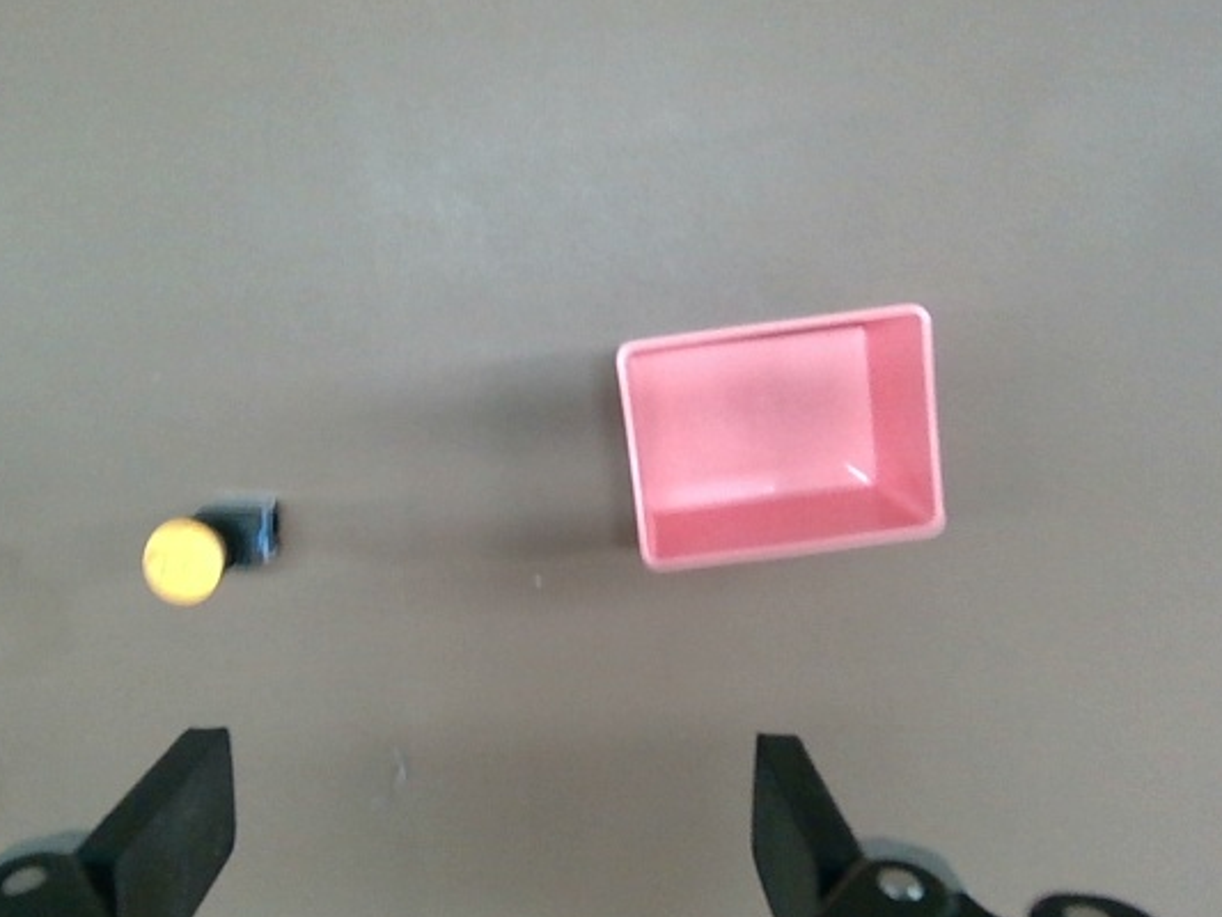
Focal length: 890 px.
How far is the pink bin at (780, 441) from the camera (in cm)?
45.5
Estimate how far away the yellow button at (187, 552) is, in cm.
42.9
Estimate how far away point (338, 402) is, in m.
0.486
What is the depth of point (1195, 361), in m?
0.475
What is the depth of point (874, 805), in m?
0.518
